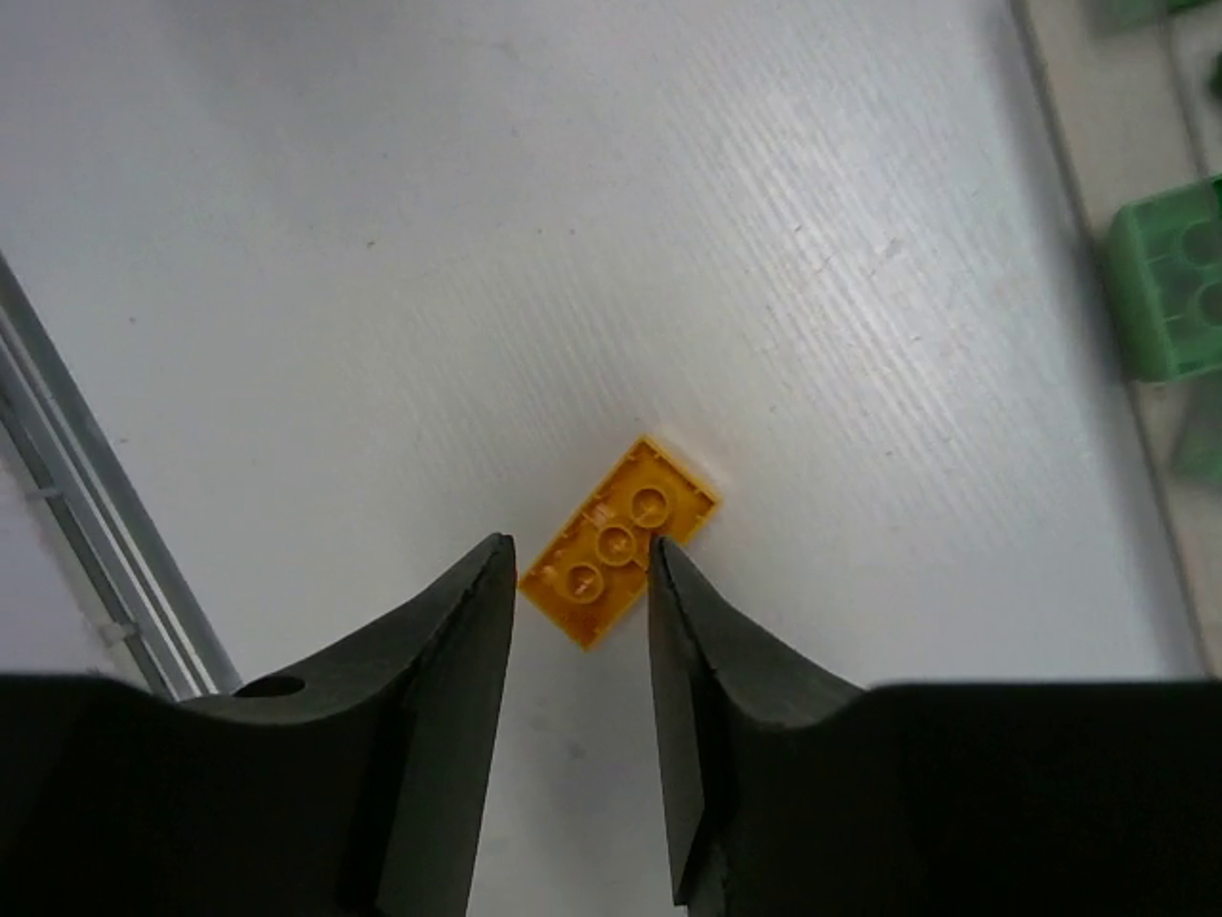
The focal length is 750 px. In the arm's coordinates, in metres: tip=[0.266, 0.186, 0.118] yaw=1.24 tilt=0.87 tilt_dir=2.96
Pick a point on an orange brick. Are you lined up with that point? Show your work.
Orange brick: pixel (587, 577)
Where the gripper would land if lowered vertically: (636, 516)
Gap right in the image ≈ -0.016 m
Gap up in the image ≈ -0.019 m
Image right, in the arm's axes = (cos(yaw), sin(yaw)) = (cos(1.24), sin(1.24)) = (0.325, 0.946)
Image up, in the arm's axes = (-sin(yaw), cos(yaw)) = (-0.946, 0.325)
Move = gap right · image right + gap up · image up = -0.016 · (0.325, 0.946) + (-0.019) · (-0.946, 0.325) = (0.013, -0.021) m
New position = tip + move = (0.266, 0.186) + (0.013, -0.021) = (0.279, 0.165) m
Distance to move = √(0.013² + (-0.021)²) = 0.025 m
Lined up (within 0.02 m)? 0.025 ≥ 0.02, so no
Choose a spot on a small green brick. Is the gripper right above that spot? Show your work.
Small green brick: pixel (1165, 239)
Where the gripper would land if lowered vertically: (636, 516)
Gap right in the image ≈ 0.139 m
Gap up in the image ≈ 0.077 m
Image right, in the arm's axes = (cos(yaw), sin(yaw)) = (cos(1.24), sin(1.24)) = (0.325, 0.946)
Image up, in the arm's axes = (-sin(yaw), cos(yaw)) = (-0.946, 0.325)
Move = gap right · image right + gap up · image up = 0.139 · (0.325, 0.946) + 0.077 · (-0.946, 0.325) = (-0.028, 0.157) m
New position = tip + move = (0.266, 0.186) + (-0.028, 0.157) = (0.238, 0.343) m
Distance to move = √((-0.028)² + 0.157²) = 0.159 m
Lined up (within 0.02 m)? 0.159 ≥ 0.02, so no
